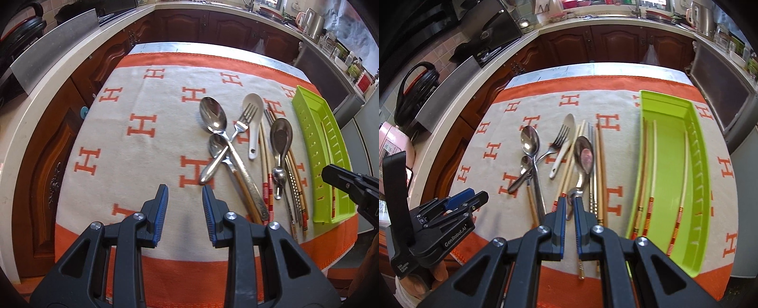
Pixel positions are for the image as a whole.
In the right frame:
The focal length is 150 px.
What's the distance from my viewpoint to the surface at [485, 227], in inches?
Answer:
about 8.9 inches
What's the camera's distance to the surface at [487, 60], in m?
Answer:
about 0.529 meters
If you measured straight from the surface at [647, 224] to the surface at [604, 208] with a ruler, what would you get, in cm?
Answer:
about 6.9 centimeters
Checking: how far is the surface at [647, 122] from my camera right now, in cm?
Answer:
about 24.3 centimeters
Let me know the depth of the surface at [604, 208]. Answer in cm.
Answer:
about 19.4 centimeters
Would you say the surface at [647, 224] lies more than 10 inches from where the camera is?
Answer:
no
